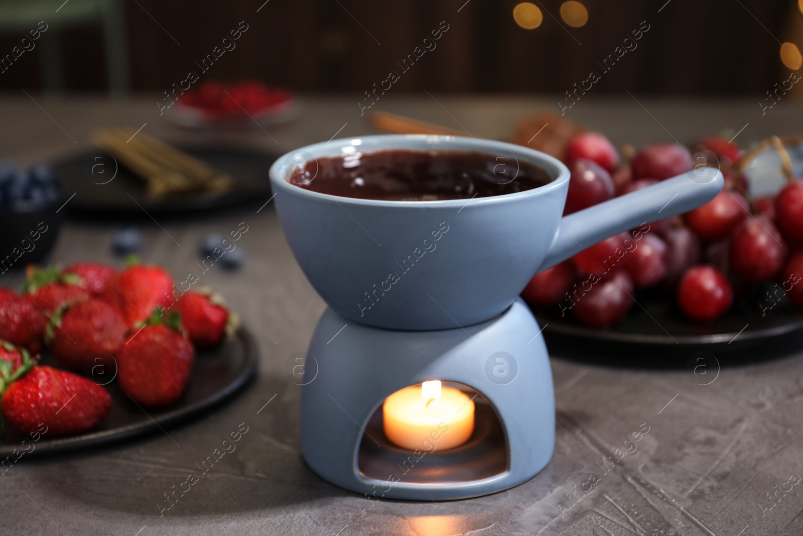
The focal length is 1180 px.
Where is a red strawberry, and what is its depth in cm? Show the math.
Location: (155, 364)
Opposite edges: (140, 403), (173, 314)
Apparent size = √((173 − 140)² + (403 − 314)²) = 95 px
Real size ≈ 4.4 cm
Depth = focal length × real size / apparent size = 1180 × 4.4 / 95 = 54.7 cm
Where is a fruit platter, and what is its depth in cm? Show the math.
Location: (233, 105)
Opposite edges: (164, 110), (295, 102)
Apparent size = √((295 − 164)² + (110 − 102)²) = 131 px
Real size ≈ 11.9 cm
Depth = focal length × real size / apparent size = 1180 × 11.9 / 131 = 107.2 cm
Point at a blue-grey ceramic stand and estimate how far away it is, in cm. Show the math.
Location: (414, 361)
Opposite edges: (301, 412), (554, 400)
Apparent size = √((554 − 301)² + (412 − 400)²) = 253 px
Real size ≈ 10.9 cm
Depth = focal length × real size / apparent size = 1180 × 10.9 / 253 = 50.8 cm
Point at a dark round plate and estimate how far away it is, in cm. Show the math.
Location: (132, 194)
Opposite edges: (64, 187), (267, 176)
Apparent size = √((267 − 64)² + (187 − 176)²) = 203 px
Real size ≈ 14.4 cm
Depth = focal length × real size / apparent size = 1180 × 14.4 / 203 = 83.7 cm
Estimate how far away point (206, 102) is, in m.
1.068
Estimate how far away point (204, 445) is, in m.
0.536
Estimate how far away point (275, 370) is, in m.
0.598
